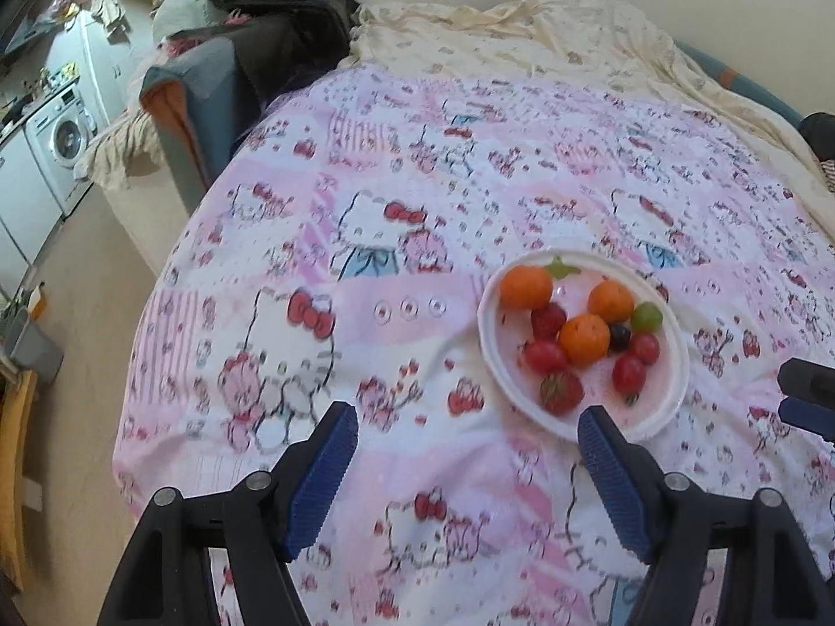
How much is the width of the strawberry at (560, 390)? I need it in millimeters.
34 mm

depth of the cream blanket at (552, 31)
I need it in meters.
The cream blanket at (552, 31) sits about 0.957 m away.

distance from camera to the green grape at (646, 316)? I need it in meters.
The depth is 0.303 m.

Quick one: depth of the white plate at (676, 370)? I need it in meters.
I'd estimate 0.283 m.

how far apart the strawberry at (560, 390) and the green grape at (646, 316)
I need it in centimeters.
About 12.5 cm, straight-line.

